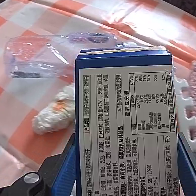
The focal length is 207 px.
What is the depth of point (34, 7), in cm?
35.5
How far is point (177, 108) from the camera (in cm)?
25.9
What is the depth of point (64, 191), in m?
0.080
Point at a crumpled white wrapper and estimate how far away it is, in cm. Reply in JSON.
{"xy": [54, 113], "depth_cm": 21.9}
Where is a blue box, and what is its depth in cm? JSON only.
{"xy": [126, 133], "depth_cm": 10.7}
